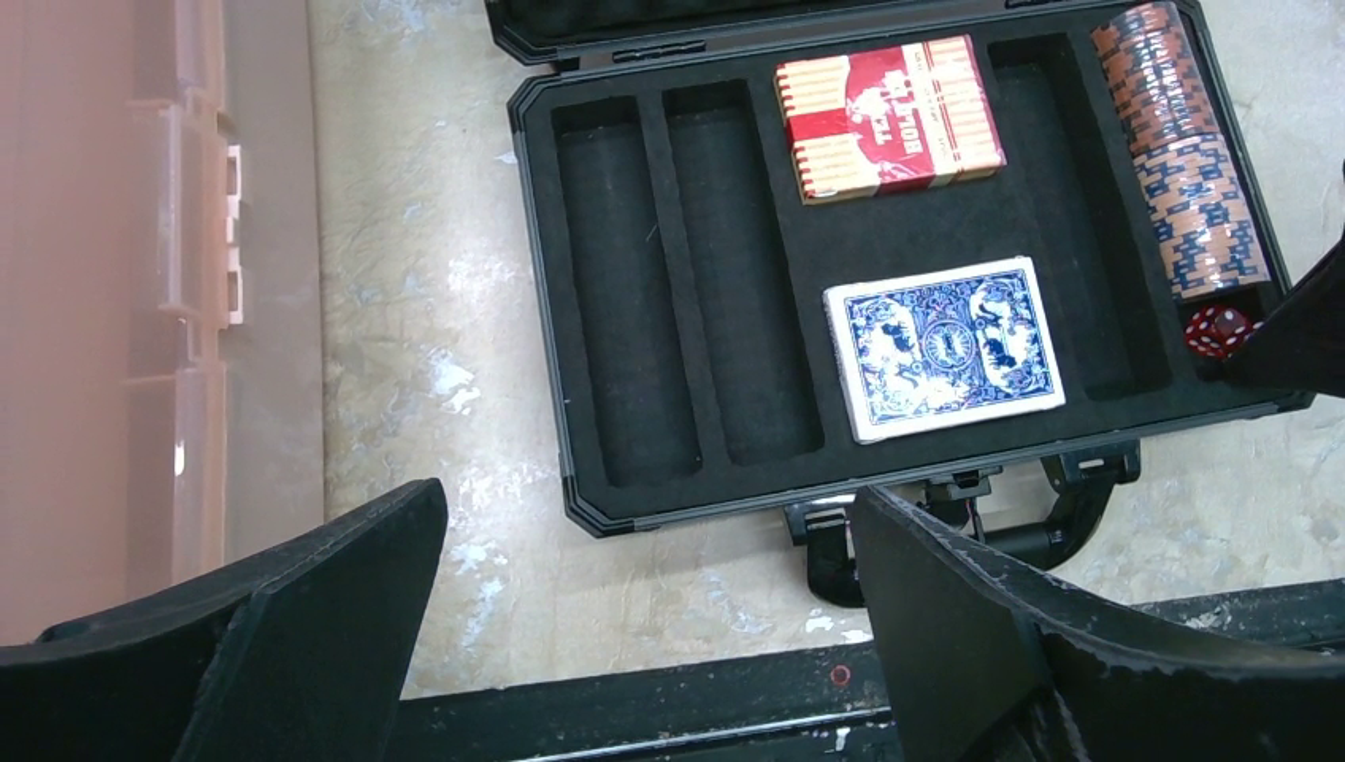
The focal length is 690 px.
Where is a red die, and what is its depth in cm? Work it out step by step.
Location: (1220, 329)
Edges: (1197, 351), (1236, 312)
Size in pixels = √((1236 − 1197)² + (351 − 312)²) = 55 px
Physical size ≈ 2.5 cm
Depth = focal length × physical size / size in pixels = 690 × 2.5 / 55 = 31.4 cm
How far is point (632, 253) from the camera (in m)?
0.322
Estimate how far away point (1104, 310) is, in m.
0.321
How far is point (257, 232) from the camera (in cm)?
26.7
